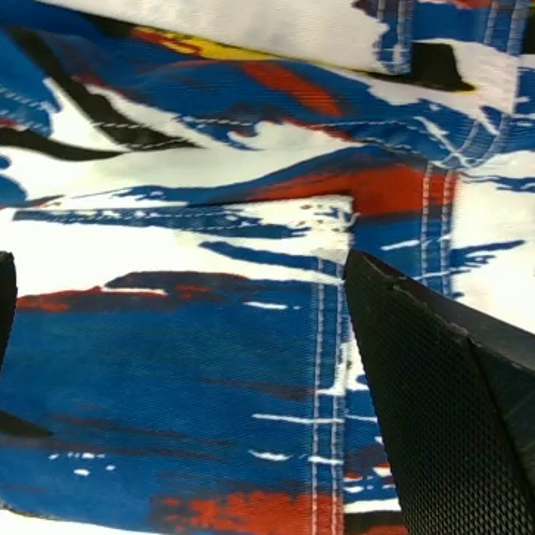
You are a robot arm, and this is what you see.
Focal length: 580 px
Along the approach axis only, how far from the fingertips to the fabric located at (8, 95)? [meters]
Around 0.060 meters
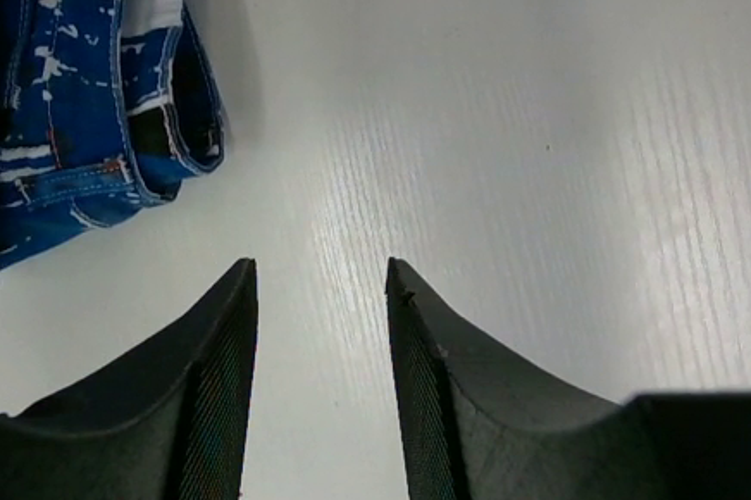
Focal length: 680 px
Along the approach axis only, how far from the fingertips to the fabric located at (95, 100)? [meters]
Around 0.117 meters
